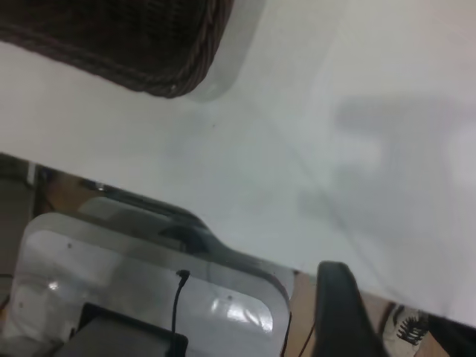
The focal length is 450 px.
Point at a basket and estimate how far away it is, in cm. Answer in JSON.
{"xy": [134, 44], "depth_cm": 37.8}
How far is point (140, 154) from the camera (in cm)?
43.0
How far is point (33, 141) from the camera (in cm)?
44.8
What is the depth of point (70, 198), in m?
1.378
